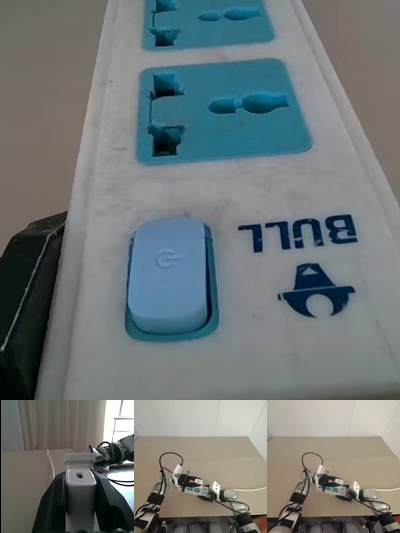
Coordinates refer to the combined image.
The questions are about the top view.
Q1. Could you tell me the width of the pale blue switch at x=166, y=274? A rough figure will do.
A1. 1 cm

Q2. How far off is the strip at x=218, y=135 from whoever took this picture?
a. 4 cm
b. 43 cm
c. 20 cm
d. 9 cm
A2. d.

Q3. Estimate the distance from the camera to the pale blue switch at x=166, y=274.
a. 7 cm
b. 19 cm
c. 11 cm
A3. a.

